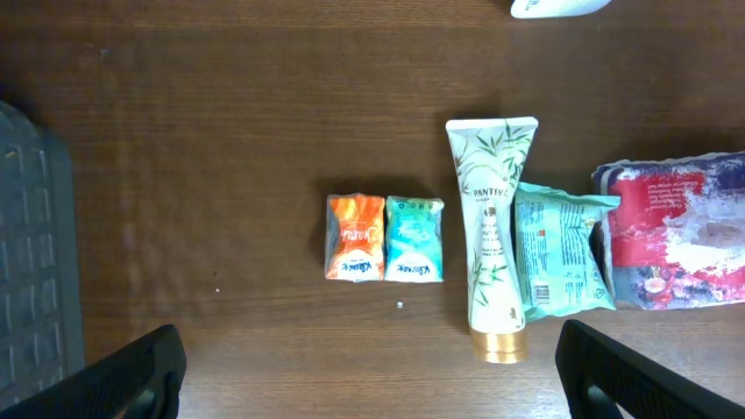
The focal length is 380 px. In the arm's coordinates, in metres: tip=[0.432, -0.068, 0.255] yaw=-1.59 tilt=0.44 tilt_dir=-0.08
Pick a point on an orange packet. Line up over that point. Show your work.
Orange packet: at (355, 233)
Spot straight below the gripper: (365, 245)
Offset right in the picture ≈ -0.008 m
Offset up in the picture ≈ 0.010 m
Picture right, in the arm's axes = (cos(yaw), sin(yaw)) = (cos(-1.59), sin(-1.59)) = (-0.019, -1.000)
Picture up, in the arm's axes = (-sin(yaw), cos(yaw)) = (1.000, -0.019)
Move = offset right × picture right + offset up × picture up = -0.008 × (-0.019, -1.000) + 0.010 × (1.000, -0.019) = (0.010, 0.008) m
Target = tip + move = (0.432, -0.068) + (0.010, 0.008) = (0.442, -0.060) m
Length of the move = √(0.010² + 0.008²) = 0.013 m
Lined up before the move (within 0.02 m)? 0.013 < 0.02, so yes
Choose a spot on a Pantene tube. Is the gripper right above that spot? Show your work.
Pantene tube: at (490, 141)
Spot straight below the gripper: (365, 245)
Offset right in the picture ≈ 0.105 m
Offset up in the picture ≈ 0.090 m
Picture right, in the arm's axes = (cos(yaw), sin(yaw)) = (cos(-1.59), sin(-1.59)) = (-0.019, -1.000)
Picture up, in the arm's axes = (-sin(yaw), cos(yaw)) = (1.000, -0.019)
Move = offset right × picture right + offset up × picture up = 0.105 × (-0.019, -1.000) + 0.090 × (1.000, -0.019) = (0.088, -0.107) m
Target = tip + move = (0.432, -0.068) + (0.088, -0.107) = (0.520, -0.175) m
Length of the move = √(0.088² + (-0.107)²) = 0.139 m
Lined up (within 0.02 m)? 0.139 ≥ 0.02, so no
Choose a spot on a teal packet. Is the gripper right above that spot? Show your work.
Teal packet: at (562, 285)
Spot straight below the gripper: (365, 245)
Offset right in the picture ≈ 0.175 m
Offset up in the picture ≈ -0.035 m
Picture right, in the arm's axes = (cos(yaw), sin(yaw)) = (cos(-1.59), sin(-1.59)) = (-0.019, -1.000)
Picture up, in the arm's axes = (-sin(yaw), cos(yaw)) = (1.000, -0.019)
Move = offset right × picture right + offset up × picture up = 0.175 × (-0.019, -1.000) + (-0.035) × (1.000, -0.019) = (-0.038, -0.174) m
Target = tip + move = (0.432, -0.068) + (-0.038, -0.174) = (0.394, -0.242) m
Length of the move = √((-0.038)² + (-0.174)²) = 0.178 m
Lined up (within 0.02 m)? 0.178 ≥ 0.02, so no
